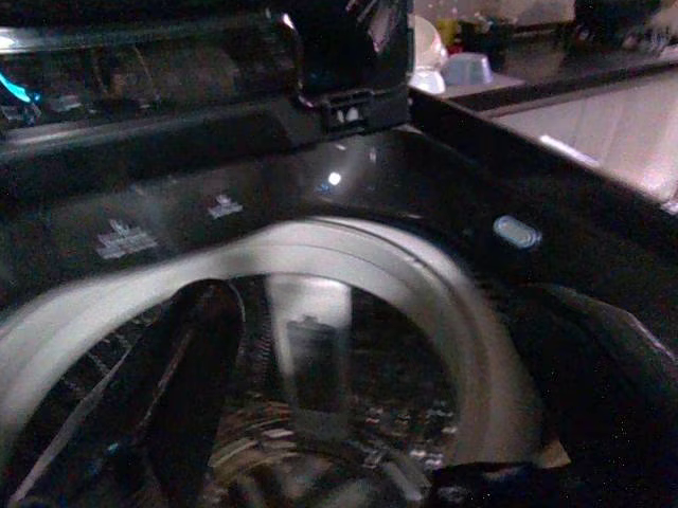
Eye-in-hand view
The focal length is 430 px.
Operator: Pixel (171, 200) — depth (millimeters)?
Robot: Maybe 384 mm.
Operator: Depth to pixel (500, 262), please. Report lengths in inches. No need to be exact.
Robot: Looks like 15 in.
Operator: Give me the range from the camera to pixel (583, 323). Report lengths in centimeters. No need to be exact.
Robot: It's roughly 8 cm from the lens.
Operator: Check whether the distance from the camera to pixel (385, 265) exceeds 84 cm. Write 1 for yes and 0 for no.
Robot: 0
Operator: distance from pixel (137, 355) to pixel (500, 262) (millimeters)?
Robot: approx 349 mm
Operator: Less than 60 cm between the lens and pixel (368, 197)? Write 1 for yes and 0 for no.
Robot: 1
